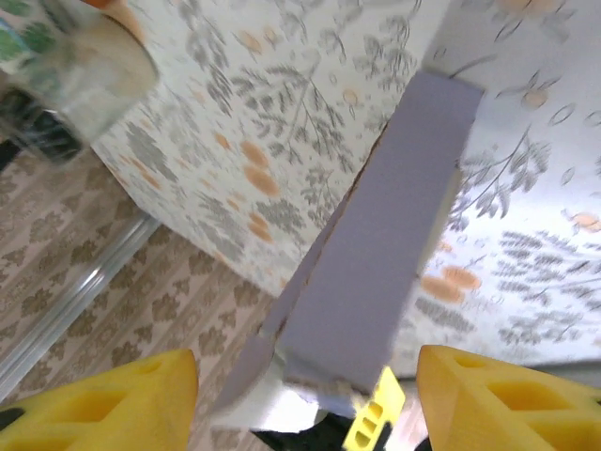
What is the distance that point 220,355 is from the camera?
0.842 m

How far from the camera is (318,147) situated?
10.14 inches

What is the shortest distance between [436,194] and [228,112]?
8.21 inches

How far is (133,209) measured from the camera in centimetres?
90.0

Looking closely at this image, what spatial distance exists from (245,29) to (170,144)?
0.799 ft

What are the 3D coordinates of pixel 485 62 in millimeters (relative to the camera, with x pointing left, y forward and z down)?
(-73, 145, -65)

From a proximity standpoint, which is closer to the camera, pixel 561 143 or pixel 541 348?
pixel 561 143

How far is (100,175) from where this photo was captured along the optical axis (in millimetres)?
743

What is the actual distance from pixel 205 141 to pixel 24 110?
14.8 centimetres

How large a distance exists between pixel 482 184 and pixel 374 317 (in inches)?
5.00

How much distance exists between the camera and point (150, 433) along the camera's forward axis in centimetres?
6.8

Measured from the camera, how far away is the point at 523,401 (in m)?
0.072

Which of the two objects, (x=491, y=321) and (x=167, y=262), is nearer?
(x=491, y=321)

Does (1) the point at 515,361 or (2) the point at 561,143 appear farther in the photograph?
(1) the point at 515,361

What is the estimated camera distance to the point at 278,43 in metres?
0.200

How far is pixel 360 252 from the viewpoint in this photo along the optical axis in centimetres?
11.9

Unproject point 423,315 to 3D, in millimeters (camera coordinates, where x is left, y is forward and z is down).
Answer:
(-132, 399, 98)

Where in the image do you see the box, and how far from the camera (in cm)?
(385, 244), 11.9 cm
